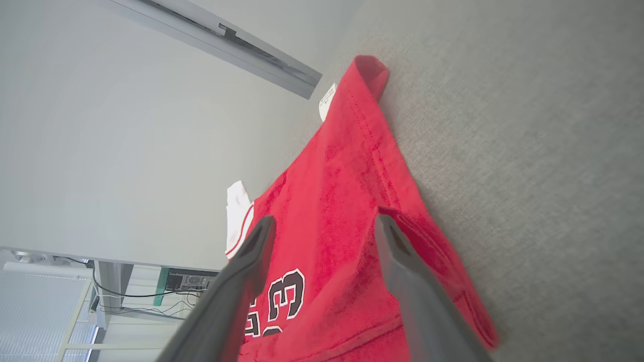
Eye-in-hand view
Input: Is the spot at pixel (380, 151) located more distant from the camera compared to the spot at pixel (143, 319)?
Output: Nope.
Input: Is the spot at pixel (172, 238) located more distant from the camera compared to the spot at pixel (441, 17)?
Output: Yep.
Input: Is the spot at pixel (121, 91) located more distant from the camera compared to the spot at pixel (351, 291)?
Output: Yep.
